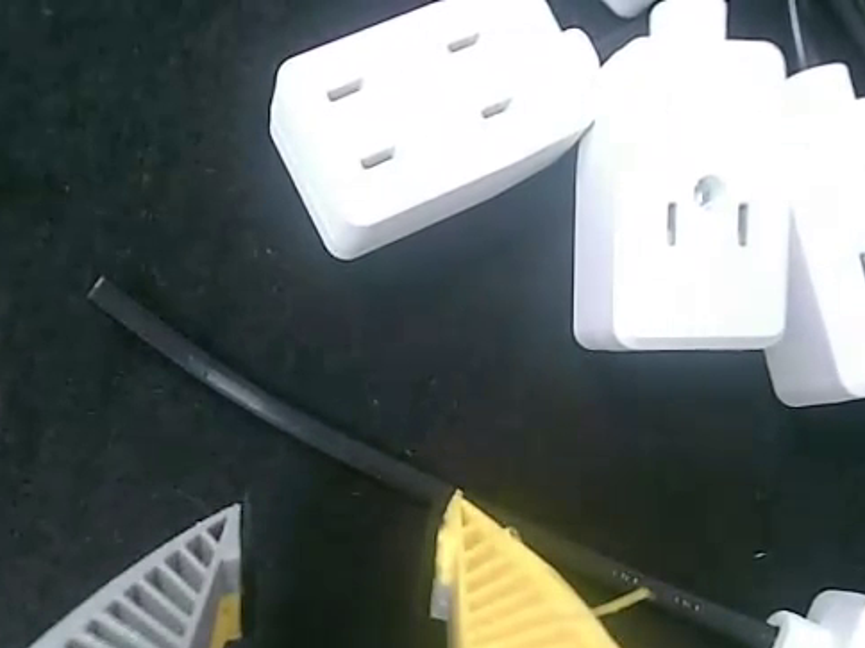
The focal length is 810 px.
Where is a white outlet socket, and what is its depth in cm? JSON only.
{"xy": [410, 120], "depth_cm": 12.7}
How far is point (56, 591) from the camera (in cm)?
13.8
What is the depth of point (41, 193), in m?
0.143
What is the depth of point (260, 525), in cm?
14.1
